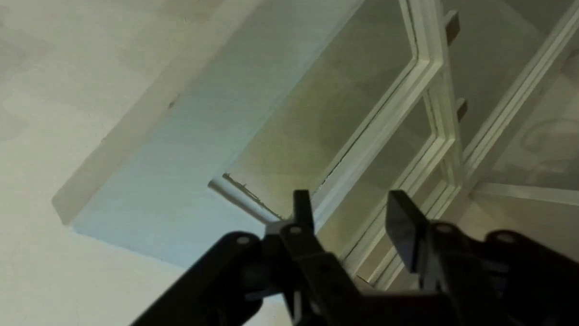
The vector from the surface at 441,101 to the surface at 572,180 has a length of 46 cm.
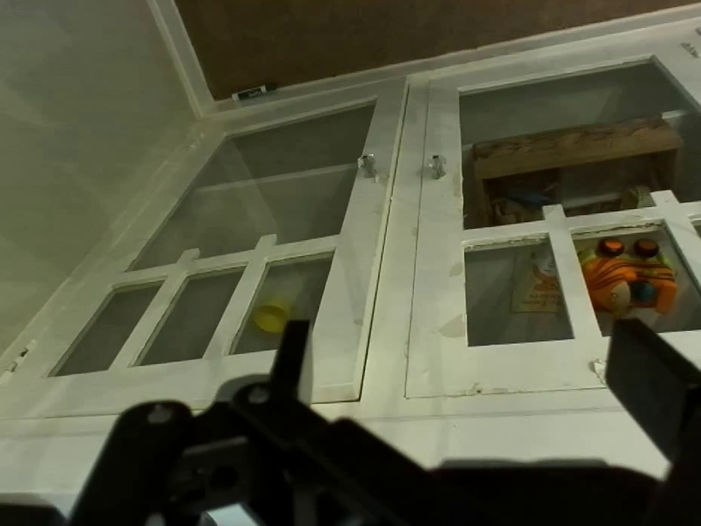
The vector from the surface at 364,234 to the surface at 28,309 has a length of 50 cm.
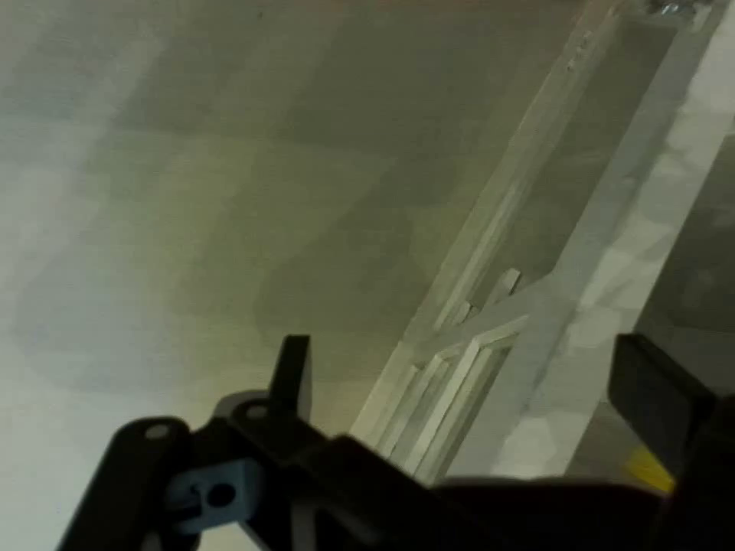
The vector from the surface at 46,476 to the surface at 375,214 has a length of 46 cm.
